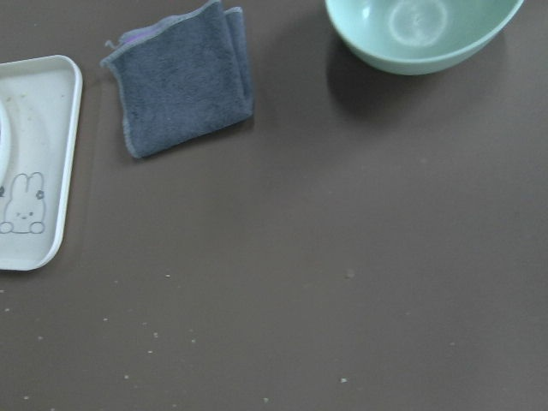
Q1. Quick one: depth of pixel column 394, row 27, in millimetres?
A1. 324 mm

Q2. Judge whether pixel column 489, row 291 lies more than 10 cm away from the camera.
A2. Yes

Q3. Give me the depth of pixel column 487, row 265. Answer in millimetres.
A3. 280 mm

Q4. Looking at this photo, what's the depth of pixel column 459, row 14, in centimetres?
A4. 30.8 cm

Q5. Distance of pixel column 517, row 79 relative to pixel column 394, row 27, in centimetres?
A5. 10.2 cm

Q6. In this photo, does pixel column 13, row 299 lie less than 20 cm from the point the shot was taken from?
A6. No

